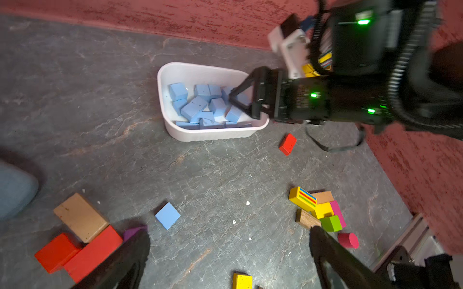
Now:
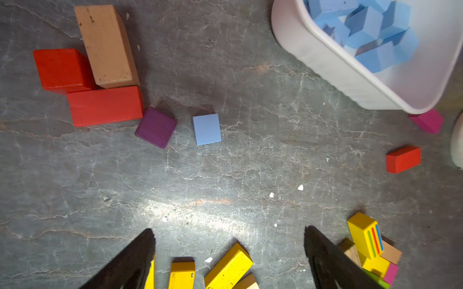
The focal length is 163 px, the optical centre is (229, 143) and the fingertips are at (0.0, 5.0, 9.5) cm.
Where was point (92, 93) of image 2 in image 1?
[81, 251]
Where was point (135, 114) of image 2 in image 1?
[117, 243]
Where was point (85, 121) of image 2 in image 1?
[84, 274]
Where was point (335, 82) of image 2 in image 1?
[222, 137]
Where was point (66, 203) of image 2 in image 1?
out of view
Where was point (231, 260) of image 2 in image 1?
[236, 287]
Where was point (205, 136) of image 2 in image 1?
[169, 220]
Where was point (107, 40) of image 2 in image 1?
[82, 212]
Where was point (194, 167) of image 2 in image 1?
[174, 246]
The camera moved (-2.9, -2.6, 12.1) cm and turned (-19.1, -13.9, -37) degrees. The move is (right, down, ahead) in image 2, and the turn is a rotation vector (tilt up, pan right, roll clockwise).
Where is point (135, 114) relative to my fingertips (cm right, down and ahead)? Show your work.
Match in image 1: (117, 243)
Lens distortion: small, but non-square pixels can throw off triangulation
Depth ≈ 16.2 cm
Right of the camera ≈ -9.4 cm
Down from the camera ≈ -2.7 cm
From the fingertips = (right, down, depth) - fingertips = (-9.4, -2.7, 16.2) - (0.0, 5.0, 9.5) = (-9.4, -7.7, 6.7) cm
Would closing now pinch that exact spot? no
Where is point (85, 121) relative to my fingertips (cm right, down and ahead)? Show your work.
Match in image 1: (84, 274)
Lens distortion: small
Without the rotation = (84, 274) rotated by (19.1, 13.9, 37) degrees = (130, 121)
Disparity in x = 130 - 85 = 45 px
Pixels from centre = 130 - 229 = -99 px
Depth = (focal length · move right - pixels from centre · move ahead) / disparity = (163 · (-2.9) - (-99) · 12.1) / 45 = (-472.7 - (-1197.9)) / 45 = 725.2 / 45 = 16.1 cm
Right of the camera ≈ -14.2 cm
Down from the camera ≈ -2.0 cm
From the fingertips = (right, down, depth) - fingertips = (-14.2, -2.0, 16.1) - (0.0, 5.0, 9.5) = (-14.2, -7.0, 6.6) cm
Would closing now pinch that exact spot? no
